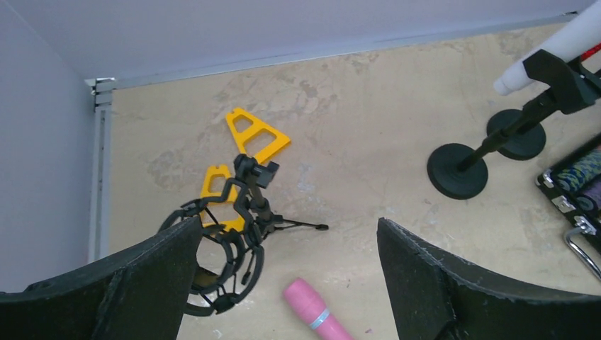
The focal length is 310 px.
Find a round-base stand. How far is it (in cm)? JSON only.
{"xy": [460, 184], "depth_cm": 54.5}
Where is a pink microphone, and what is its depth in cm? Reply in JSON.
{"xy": [305, 301], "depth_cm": 44.4}
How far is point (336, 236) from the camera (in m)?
0.52
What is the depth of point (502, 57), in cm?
67.9
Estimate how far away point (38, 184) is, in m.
0.46
